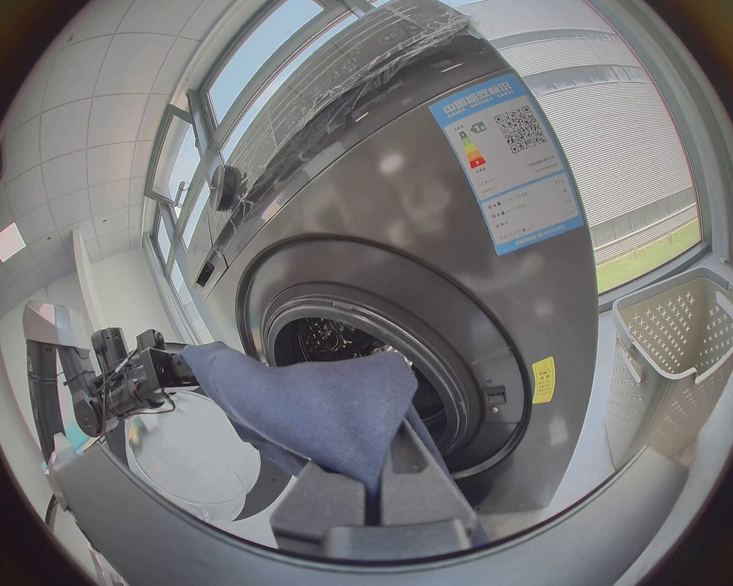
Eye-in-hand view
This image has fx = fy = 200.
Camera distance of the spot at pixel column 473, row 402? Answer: The range from the camera to the spot at pixel column 473, row 402 is 17.5 cm.
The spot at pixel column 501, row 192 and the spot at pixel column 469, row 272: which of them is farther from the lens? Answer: Of the two, the spot at pixel column 501, row 192 and the spot at pixel column 469, row 272, the farther is the spot at pixel column 469, row 272.
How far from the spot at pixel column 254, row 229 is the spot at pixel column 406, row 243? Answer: The distance separating the spot at pixel column 406, row 243 and the spot at pixel column 254, row 229 is roughly 17.4 cm.
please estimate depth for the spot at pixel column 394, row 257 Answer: The camera depth at the spot at pixel column 394, row 257 is 15.3 cm.
